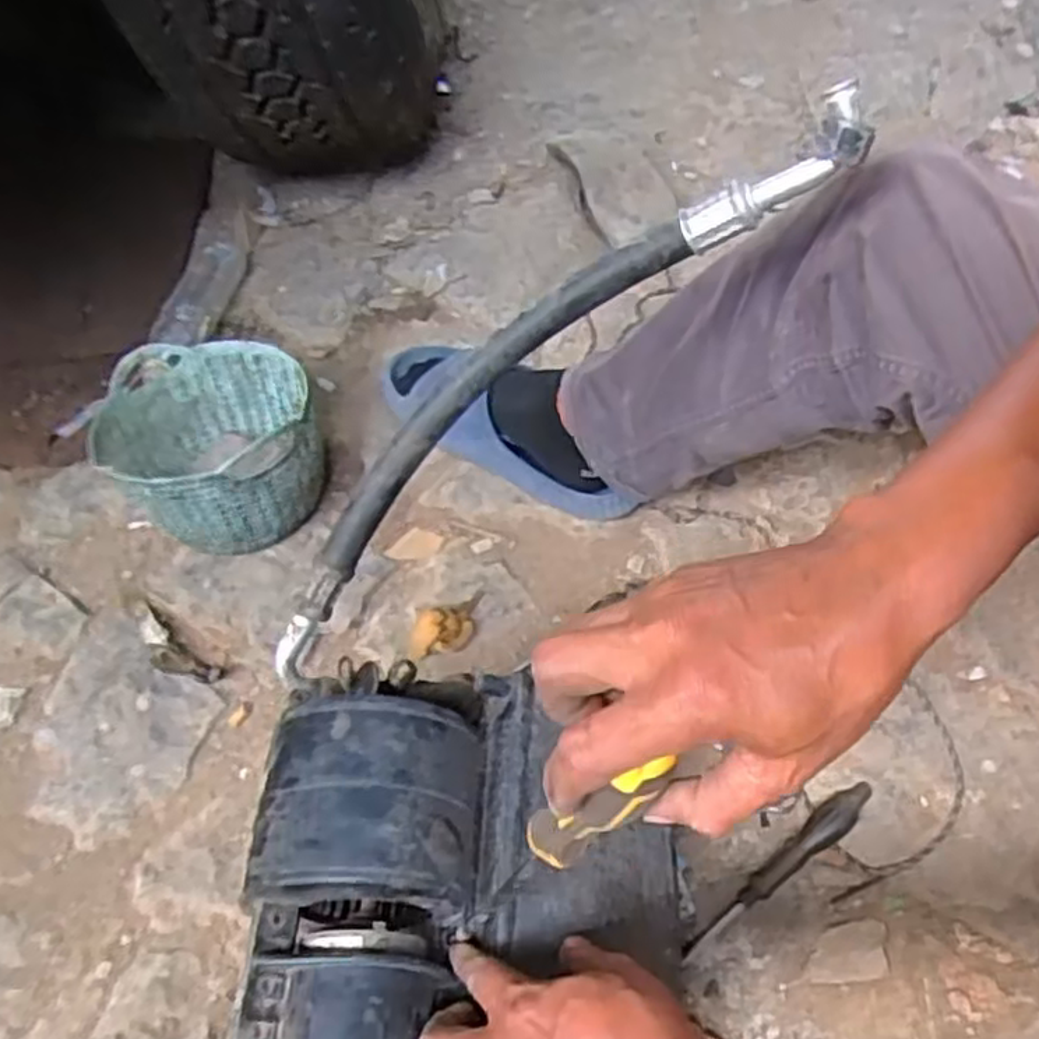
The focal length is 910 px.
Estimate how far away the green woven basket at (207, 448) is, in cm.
85.3
